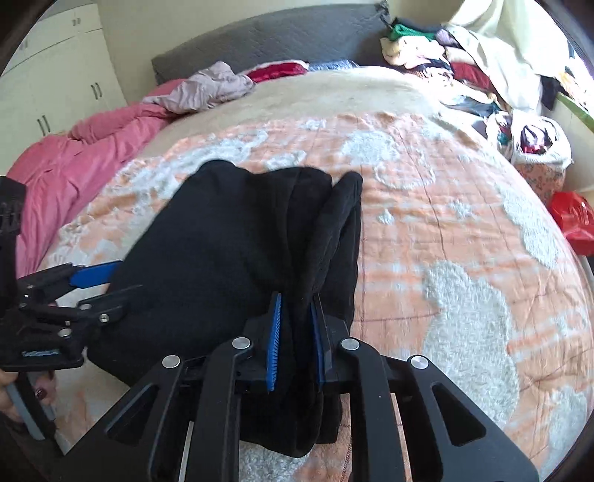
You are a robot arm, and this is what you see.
Compute the depth of the spot at pixel column 120, row 118 in camera coordinates. -> 70.4 cm.
Depth-wise, which is further back, the spot at pixel column 297, row 219 or the spot at pixel column 247, row 286? -> The spot at pixel column 297, row 219.
does the spot at pixel column 417, row 223 exceed 37 cm in distance from the camera -> No.
Looking at this photo, what's the depth of the spot at pixel column 345, row 379? -> 6.0 cm.
Give the depth of the spot at pixel column 209, row 365 relative to the camera. -> 6.1 cm.
What's the distance from my viewpoint to the spot at pixel column 313, row 173? -> 19.4 cm.
